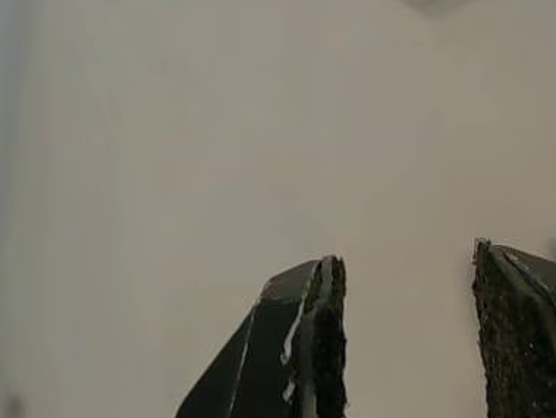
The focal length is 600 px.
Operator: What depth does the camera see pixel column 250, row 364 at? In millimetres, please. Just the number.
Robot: 73
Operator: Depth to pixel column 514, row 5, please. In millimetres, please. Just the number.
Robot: 126
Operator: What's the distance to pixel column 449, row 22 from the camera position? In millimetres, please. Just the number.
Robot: 145
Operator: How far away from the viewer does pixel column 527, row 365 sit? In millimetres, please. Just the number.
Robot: 75
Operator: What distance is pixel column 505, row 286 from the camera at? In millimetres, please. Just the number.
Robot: 87
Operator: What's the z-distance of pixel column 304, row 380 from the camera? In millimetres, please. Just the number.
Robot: 71
